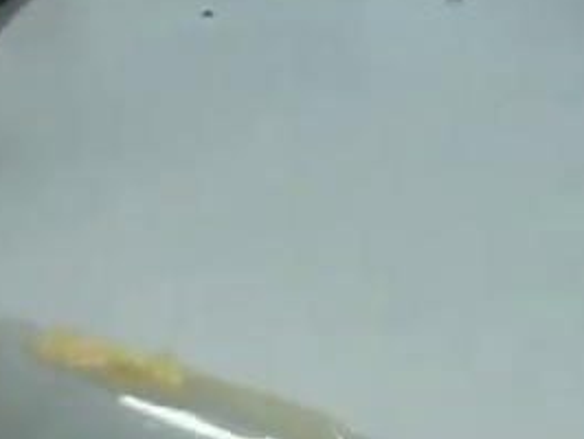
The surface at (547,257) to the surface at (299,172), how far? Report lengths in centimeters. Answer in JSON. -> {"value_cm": 13.6}
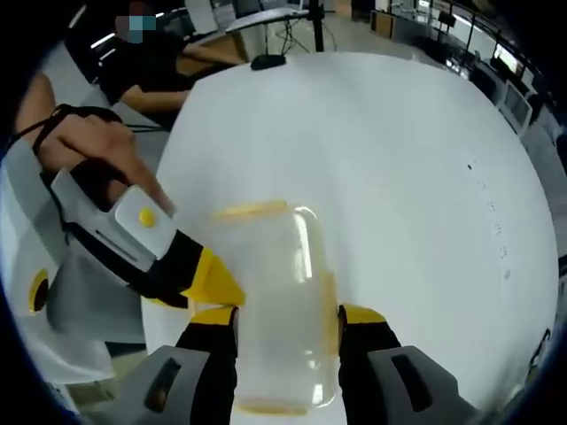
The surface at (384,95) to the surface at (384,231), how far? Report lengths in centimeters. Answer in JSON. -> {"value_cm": 30.5}
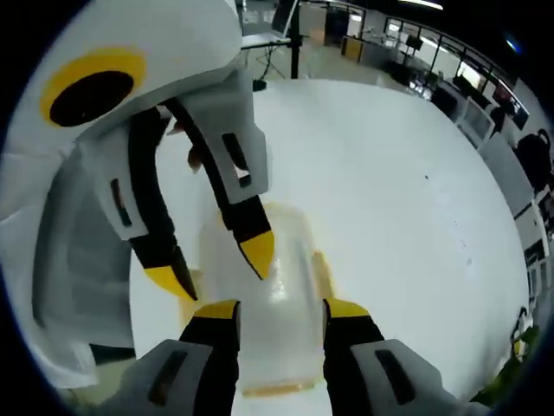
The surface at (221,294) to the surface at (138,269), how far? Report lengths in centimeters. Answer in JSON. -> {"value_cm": 14.5}
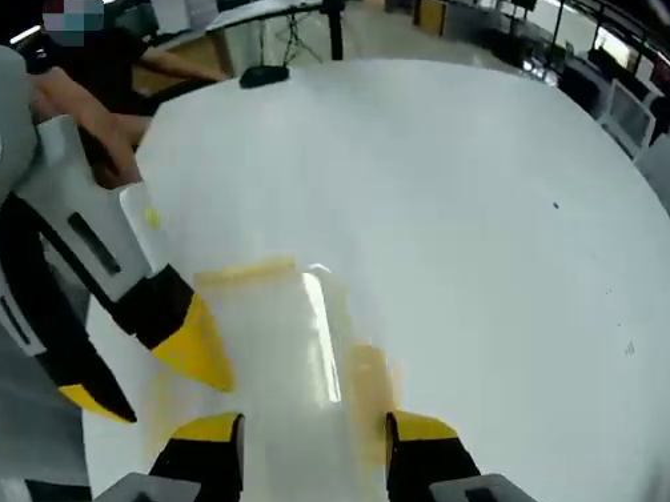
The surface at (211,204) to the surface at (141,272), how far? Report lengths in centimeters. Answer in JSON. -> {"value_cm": 23.5}
